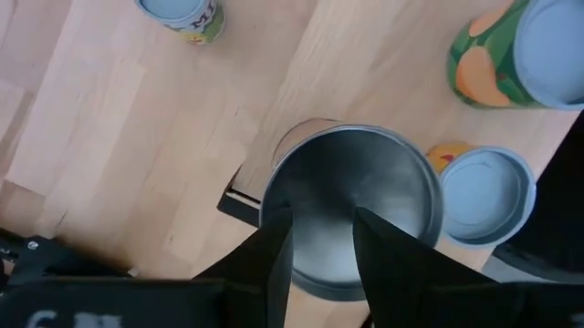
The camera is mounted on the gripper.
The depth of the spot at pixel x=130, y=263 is 14 inches.
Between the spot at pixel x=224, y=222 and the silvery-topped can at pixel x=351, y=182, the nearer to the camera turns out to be the silvery-topped can at pixel x=351, y=182.
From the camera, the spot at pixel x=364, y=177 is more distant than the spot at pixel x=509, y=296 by 3 inches.
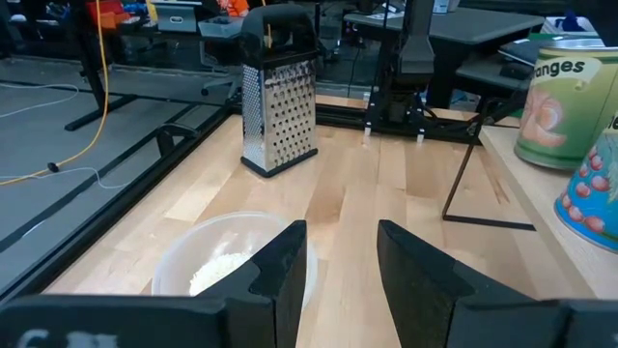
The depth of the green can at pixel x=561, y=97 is 10 inches.
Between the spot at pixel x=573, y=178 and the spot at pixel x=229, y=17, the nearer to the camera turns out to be the spot at pixel x=573, y=178.
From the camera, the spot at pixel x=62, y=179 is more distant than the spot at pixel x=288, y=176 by 55 inches.
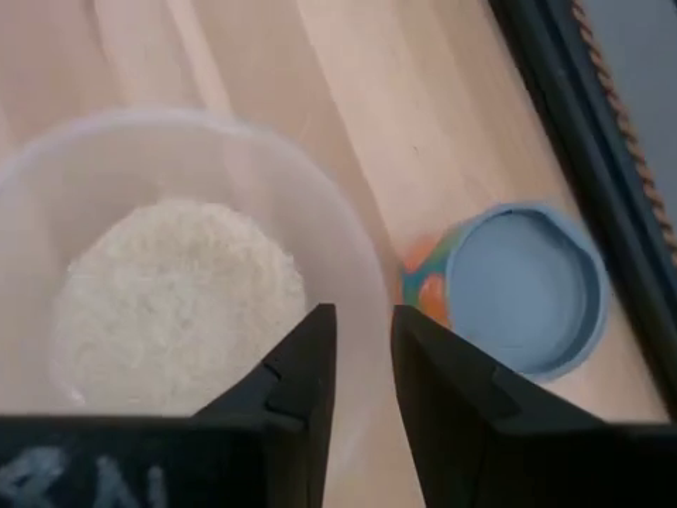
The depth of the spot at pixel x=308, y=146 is 9 inches.
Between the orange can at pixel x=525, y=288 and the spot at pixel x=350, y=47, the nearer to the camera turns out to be the orange can at pixel x=525, y=288.
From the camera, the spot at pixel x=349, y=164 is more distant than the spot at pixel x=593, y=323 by 2 inches.
